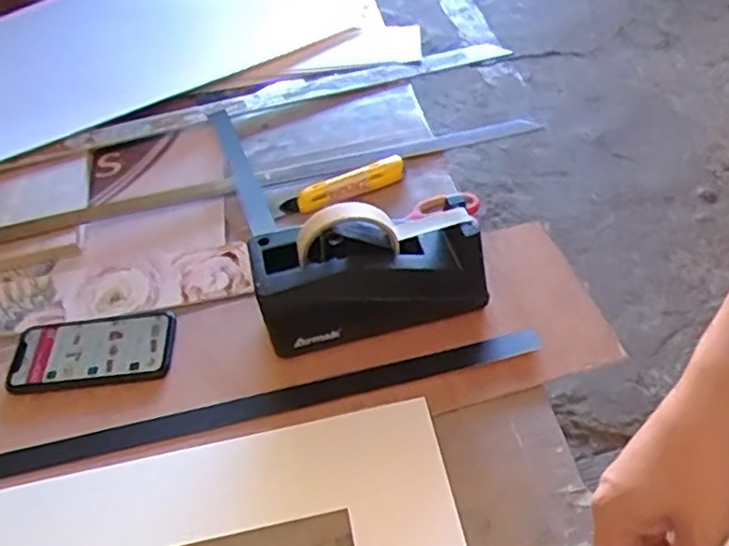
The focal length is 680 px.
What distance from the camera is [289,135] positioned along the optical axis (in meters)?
0.850

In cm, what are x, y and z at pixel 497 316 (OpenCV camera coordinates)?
(12.3, 4.0, 63.0)

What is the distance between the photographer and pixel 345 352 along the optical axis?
2.034ft

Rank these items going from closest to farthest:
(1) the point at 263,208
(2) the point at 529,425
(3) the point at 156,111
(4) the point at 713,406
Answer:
(4) the point at 713,406 < (2) the point at 529,425 < (1) the point at 263,208 < (3) the point at 156,111

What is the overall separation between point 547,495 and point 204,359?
0.319 m

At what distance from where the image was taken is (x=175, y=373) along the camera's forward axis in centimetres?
62.1

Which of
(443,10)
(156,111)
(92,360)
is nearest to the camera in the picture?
(92,360)

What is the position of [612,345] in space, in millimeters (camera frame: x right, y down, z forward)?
(212, 62, 585)

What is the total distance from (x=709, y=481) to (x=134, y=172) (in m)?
0.731

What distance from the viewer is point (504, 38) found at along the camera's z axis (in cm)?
239.2

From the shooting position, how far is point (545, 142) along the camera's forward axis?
6.492ft

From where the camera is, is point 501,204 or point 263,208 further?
point 501,204

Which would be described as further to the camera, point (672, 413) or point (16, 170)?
point (16, 170)

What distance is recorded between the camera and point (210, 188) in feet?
2.552

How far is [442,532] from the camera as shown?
1.667 ft

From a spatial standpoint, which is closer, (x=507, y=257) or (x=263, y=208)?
(x=507, y=257)

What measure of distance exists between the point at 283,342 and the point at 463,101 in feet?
5.854

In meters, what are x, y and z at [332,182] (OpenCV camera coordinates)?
(-0.036, -0.102, 0.771)

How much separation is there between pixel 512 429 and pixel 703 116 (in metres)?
1.810

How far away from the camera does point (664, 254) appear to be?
1.757 m

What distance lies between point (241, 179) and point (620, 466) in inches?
21.77

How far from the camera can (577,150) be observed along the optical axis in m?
1.987

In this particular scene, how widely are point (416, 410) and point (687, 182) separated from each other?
5.190 feet
